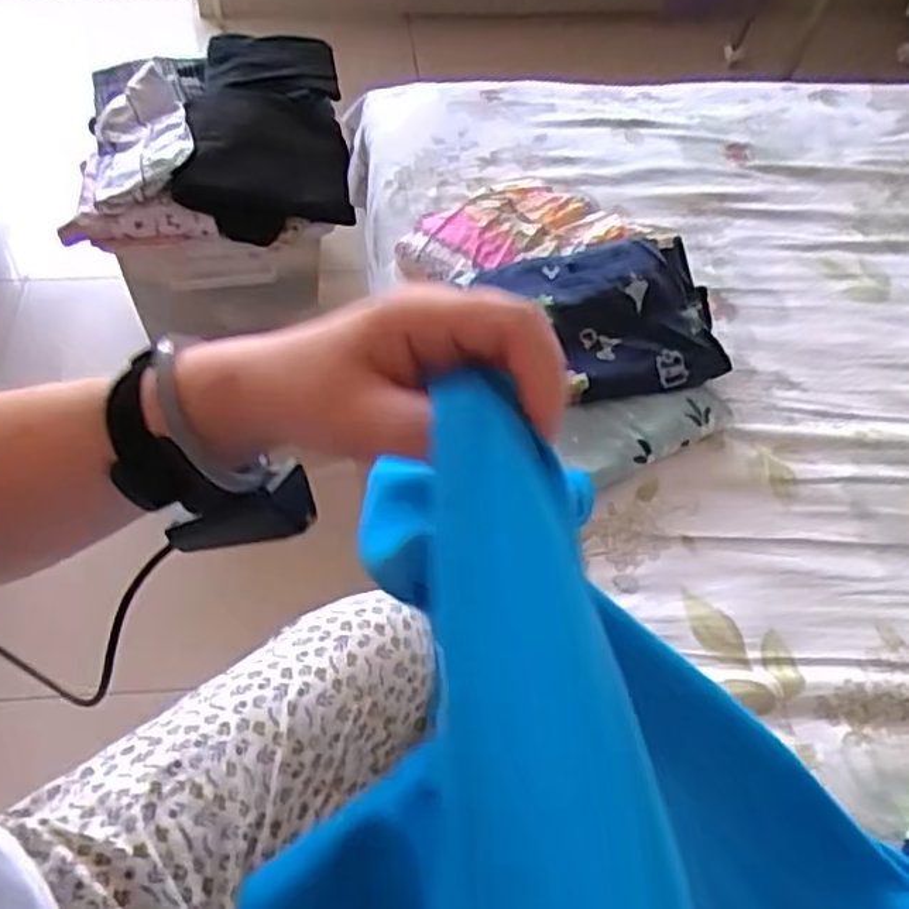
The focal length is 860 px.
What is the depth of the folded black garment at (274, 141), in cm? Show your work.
Endpoints: (262, 36), (262, 246)
True span ≈ 31.4 cm
Span in pixels = 246 - 36 = 210 px
Depth = focal length × true span / span in pixels = 860 × 31.4 / 210 = 128.6 cm
